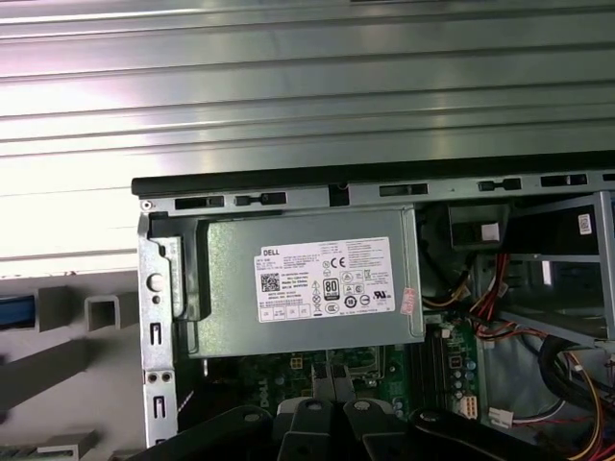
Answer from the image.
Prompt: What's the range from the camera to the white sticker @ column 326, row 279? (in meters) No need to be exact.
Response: I'd say 0.22 m.

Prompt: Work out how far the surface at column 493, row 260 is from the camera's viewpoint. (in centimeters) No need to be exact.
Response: About 35 cm from the camera.

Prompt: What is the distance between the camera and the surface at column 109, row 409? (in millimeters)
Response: That's 358 mm.

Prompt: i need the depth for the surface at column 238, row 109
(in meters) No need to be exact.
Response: Somewhere near 0.38 m.

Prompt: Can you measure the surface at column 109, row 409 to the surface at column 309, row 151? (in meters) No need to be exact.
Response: Somewhere around 0.32 m.

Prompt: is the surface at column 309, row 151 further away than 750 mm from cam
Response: no

